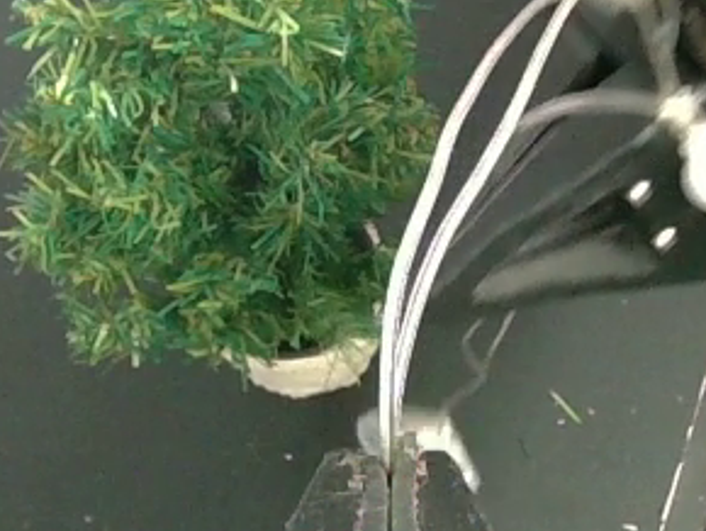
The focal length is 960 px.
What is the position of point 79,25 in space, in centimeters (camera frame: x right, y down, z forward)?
(-9.7, -8.5, 33.5)

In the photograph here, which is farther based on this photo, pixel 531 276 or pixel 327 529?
pixel 531 276

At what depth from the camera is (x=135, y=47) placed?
12.86 inches

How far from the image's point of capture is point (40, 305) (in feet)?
1.929

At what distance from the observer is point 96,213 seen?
1.106ft

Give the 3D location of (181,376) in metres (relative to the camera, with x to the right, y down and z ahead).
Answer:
(-0.097, 0.062, 0.556)

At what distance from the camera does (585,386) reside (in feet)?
1.725

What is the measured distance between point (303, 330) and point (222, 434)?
186 mm

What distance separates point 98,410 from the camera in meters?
0.552

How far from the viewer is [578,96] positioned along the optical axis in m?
0.210

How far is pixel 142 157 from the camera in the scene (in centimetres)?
33.5

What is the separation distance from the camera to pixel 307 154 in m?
0.332

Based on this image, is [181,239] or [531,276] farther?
[181,239]

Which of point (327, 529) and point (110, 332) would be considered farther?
point (110, 332)

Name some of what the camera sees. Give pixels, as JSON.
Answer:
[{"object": "thin light wire", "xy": [458, 188]}]

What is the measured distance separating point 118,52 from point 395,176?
0.106 m

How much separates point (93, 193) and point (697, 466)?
0.344 meters

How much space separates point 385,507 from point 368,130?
0.266m
